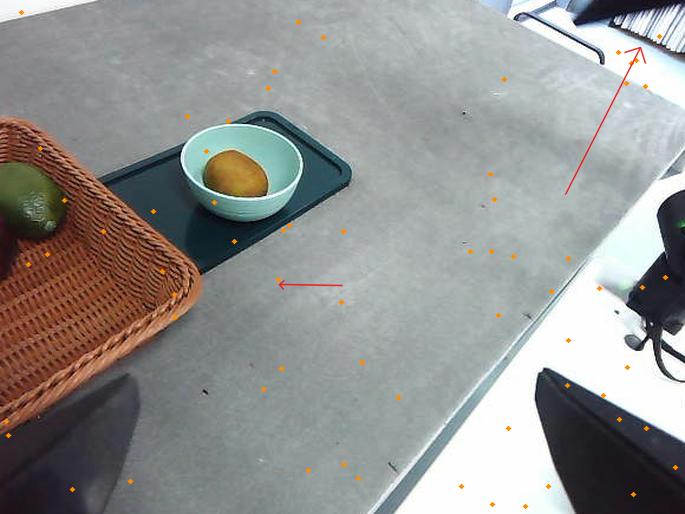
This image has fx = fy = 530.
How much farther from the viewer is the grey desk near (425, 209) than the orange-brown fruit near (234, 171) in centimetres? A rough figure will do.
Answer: 9
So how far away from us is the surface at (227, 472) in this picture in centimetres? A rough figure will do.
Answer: 39
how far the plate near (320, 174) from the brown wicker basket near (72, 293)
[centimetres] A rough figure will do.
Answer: 30
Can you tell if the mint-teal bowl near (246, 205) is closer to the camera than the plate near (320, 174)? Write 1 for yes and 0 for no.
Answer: 1
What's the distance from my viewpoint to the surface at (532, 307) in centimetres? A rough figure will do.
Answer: 55
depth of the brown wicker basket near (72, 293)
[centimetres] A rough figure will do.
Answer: 46
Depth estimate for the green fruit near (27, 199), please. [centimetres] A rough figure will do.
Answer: 45
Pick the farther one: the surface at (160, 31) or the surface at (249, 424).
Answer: surface at (160, 31)
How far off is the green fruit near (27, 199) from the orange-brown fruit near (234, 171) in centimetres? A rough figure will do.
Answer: 18
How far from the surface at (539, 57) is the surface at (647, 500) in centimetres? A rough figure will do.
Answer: 99
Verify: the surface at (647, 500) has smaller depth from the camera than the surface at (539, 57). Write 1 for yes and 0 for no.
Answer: 1
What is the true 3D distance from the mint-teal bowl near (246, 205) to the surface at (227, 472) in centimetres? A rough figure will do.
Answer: 24
